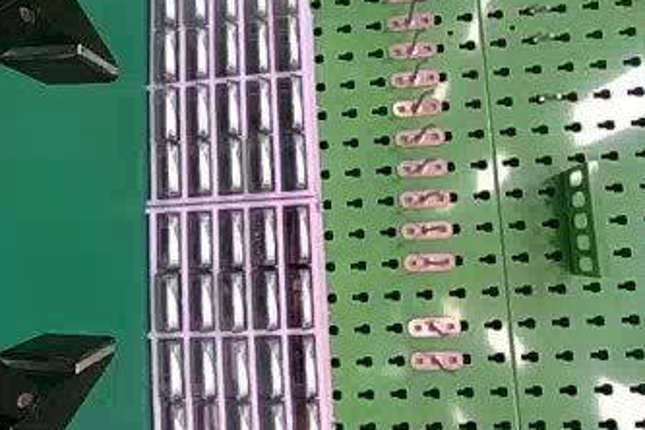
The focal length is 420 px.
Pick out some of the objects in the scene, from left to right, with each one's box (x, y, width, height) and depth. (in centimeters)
metal pegboard hook: [397, 159, 52, 19]; 67.3 cm
metal pegboard hook: [521, 31, 48, 14]; 67.6 cm
metal pegboard hook: [531, 91, 48, 14]; 66.3 cm

